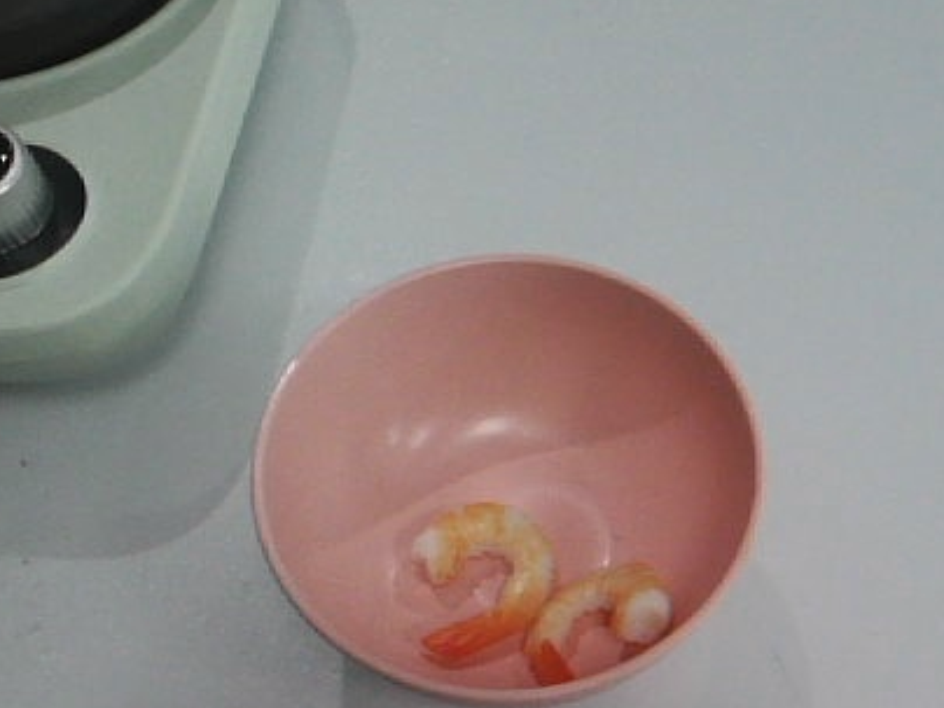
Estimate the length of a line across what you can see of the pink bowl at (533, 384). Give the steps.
Actual span ~ 13.2 cm
Edge pixels: (255, 481), (760, 481)
Span in the image = 760 - 255 = 505 px
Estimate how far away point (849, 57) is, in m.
0.46
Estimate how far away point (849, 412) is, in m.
0.38
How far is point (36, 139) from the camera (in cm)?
35.0
